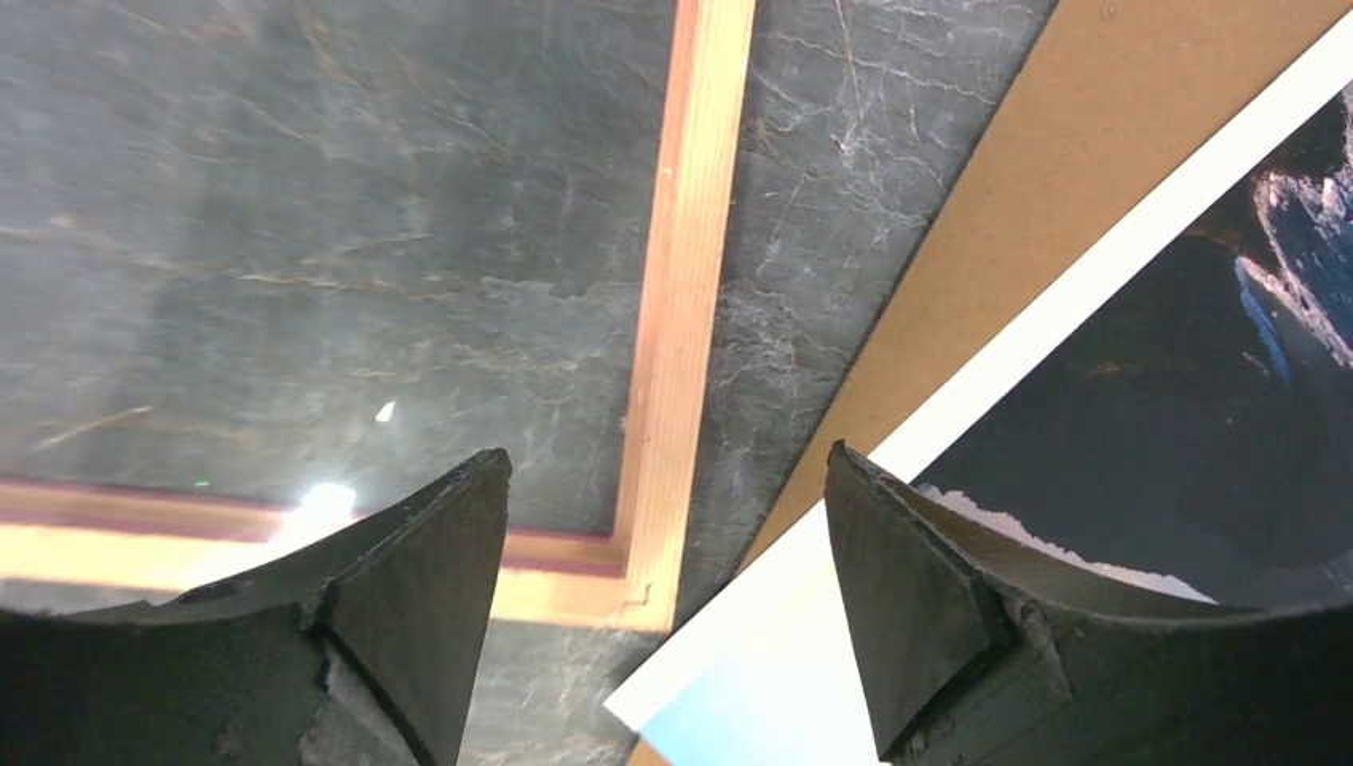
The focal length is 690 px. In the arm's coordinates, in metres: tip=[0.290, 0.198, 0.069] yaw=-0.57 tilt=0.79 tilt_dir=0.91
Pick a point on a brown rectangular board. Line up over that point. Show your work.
Brown rectangular board: at (128, 541)
Going straight down, the gripper lands at: (652, 429)
Error right in the picture ≈ -0.144 m
Error up in the picture ≈ -0.029 m
Picture right, in the arm's axes = (cos(yaw), sin(yaw)) = (cos(-0.57), sin(-0.57)) = (0.842, -0.540)
Picture up, in the arm's axes = (-sin(yaw), cos(yaw)) = (0.540, 0.842)
Move = error right · picture right + error up · picture up = -0.144 · (0.842, -0.540) + (-0.029) · (0.540, 0.842) = (-0.137, 0.053) m
New position = tip + move = (0.290, 0.198) + (-0.137, 0.053) = (0.153, 0.251) m
Distance to move = √((-0.137)² + 0.053²) = 0.147 m
Lined up to begin with (within 0.02 m)? 0.147 ≥ 0.02, so no
